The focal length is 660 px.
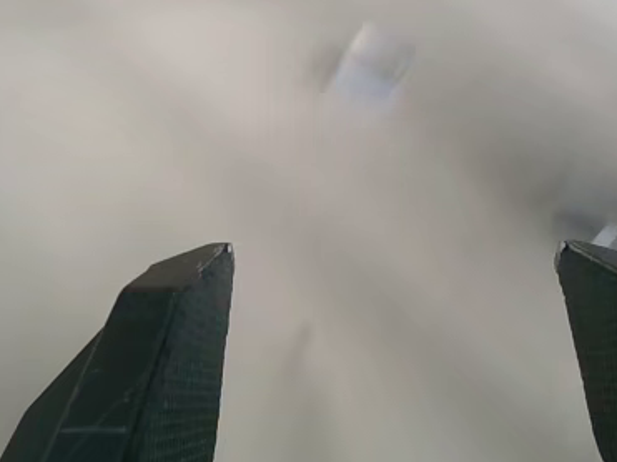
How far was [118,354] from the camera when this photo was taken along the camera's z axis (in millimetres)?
68

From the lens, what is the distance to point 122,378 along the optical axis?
65 mm

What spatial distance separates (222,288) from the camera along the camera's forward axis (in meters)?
0.093

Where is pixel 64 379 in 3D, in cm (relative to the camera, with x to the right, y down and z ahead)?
(-2.5, 1.5, 6.7)

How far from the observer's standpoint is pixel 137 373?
0.066 metres

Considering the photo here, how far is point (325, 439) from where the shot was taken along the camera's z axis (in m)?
0.163

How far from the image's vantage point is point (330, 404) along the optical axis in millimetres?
172

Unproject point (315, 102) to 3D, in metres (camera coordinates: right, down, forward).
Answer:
(0.003, -0.056, 0.282)

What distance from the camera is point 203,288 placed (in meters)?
0.082

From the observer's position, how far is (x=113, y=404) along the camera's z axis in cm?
6.3

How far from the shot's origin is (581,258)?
9.3cm

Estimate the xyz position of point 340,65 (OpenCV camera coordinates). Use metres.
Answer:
(0.015, -0.077, 0.305)
